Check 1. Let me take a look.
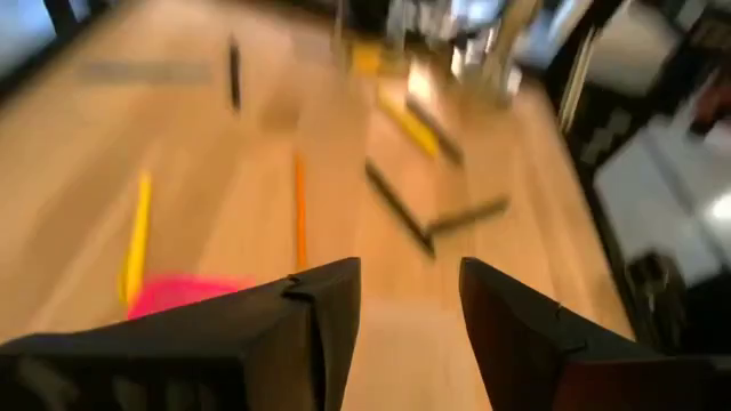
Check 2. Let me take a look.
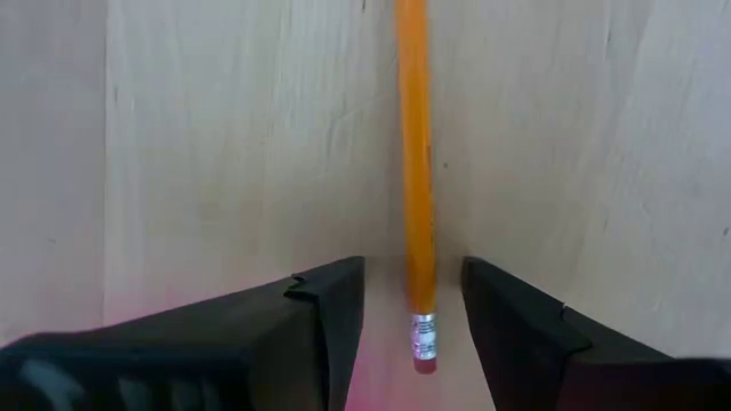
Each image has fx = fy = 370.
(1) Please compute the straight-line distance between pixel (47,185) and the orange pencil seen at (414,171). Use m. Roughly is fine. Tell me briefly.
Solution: Close to 0.11 m.
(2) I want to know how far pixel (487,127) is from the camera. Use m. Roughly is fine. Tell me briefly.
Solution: Maybe 0.10 m.
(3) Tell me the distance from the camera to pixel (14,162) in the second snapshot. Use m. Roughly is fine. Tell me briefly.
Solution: 0.11 m.
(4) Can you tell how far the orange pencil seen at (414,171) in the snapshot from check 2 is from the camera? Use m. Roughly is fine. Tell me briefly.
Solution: Somewhere near 0.10 m.
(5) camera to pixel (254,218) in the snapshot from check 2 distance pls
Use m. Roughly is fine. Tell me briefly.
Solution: Estimated at 0.11 m.
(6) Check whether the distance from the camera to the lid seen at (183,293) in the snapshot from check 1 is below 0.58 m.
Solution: yes
